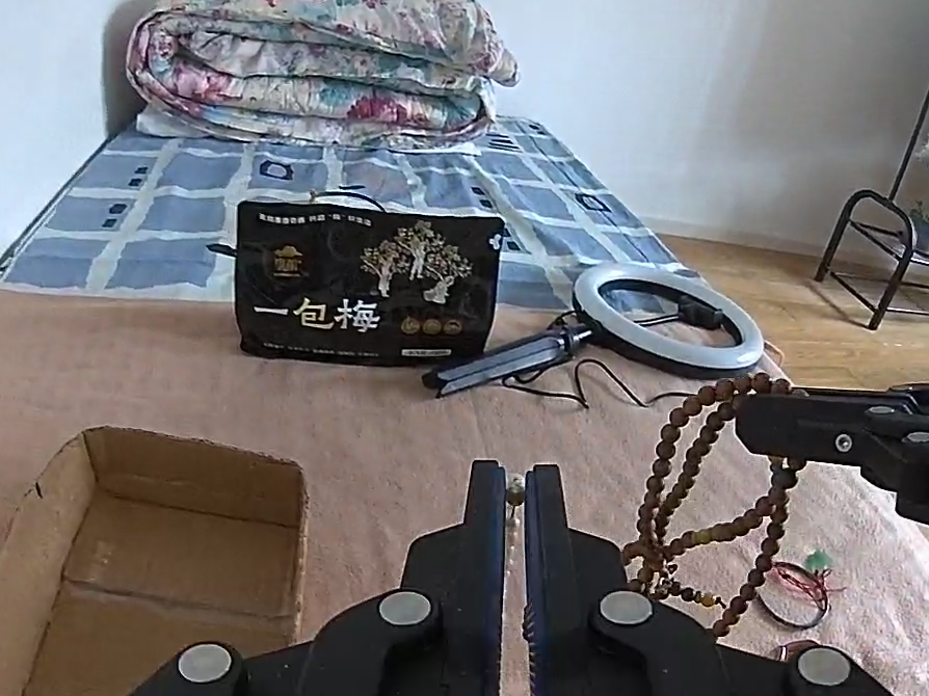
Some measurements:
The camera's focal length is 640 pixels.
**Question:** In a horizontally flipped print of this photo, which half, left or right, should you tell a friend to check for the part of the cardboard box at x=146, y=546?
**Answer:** Right

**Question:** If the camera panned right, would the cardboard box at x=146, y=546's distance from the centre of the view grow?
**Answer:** Yes

